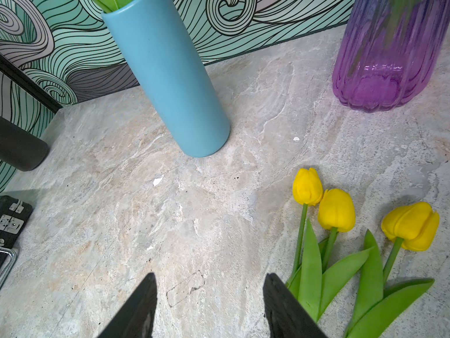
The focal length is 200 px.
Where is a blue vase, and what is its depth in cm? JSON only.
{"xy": [145, 26], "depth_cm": 20.3}
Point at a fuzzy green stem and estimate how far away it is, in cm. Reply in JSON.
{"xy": [399, 240], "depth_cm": 19.0}
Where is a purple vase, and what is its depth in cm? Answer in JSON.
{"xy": [395, 31], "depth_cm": 20.8}
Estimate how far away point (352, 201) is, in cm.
21.7
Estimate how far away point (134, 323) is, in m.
0.069
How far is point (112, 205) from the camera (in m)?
0.385
